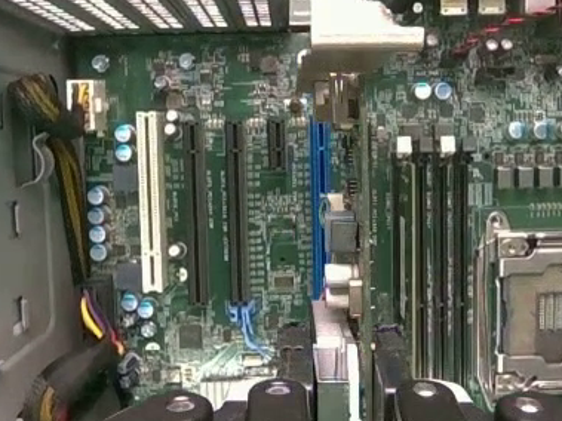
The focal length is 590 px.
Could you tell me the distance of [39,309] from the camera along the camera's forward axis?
0.25m

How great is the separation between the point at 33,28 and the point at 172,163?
0.08 m

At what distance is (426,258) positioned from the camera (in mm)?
286

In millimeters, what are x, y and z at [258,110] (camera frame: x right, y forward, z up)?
(-11, 281, 49)

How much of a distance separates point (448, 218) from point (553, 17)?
104mm

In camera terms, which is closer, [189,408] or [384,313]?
[189,408]

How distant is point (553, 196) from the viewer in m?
0.28

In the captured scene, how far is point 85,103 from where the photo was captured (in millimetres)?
257

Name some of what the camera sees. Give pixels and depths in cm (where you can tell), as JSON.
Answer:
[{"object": "gpu", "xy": [337, 257]}, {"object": "CPU socket", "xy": [550, 312], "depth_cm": 28.6}]

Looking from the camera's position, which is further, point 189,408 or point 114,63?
point 114,63

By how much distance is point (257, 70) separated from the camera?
0.914ft

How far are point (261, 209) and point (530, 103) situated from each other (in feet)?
0.46

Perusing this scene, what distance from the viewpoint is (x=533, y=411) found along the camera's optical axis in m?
0.10

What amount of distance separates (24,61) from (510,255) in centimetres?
23.7

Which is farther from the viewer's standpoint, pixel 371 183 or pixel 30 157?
pixel 371 183

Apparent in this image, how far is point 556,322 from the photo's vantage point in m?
0.29

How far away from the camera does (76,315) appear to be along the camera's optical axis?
0.29 meters

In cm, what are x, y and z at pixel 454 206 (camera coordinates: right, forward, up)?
(8.5, 28.2, 0.2)
